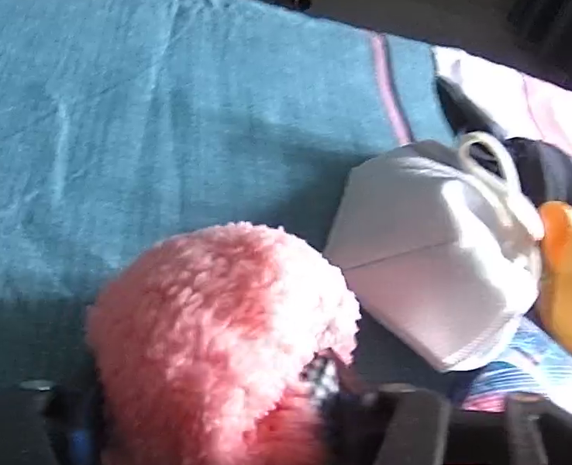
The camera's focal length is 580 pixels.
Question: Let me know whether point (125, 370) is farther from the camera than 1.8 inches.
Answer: Yes

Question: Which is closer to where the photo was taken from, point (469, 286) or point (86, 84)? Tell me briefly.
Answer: Point (469, 286), I think.

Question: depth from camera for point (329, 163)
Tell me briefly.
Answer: Around 10.3 inches.

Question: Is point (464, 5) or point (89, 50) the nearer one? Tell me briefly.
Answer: Pretty sure it's point (89, 50).

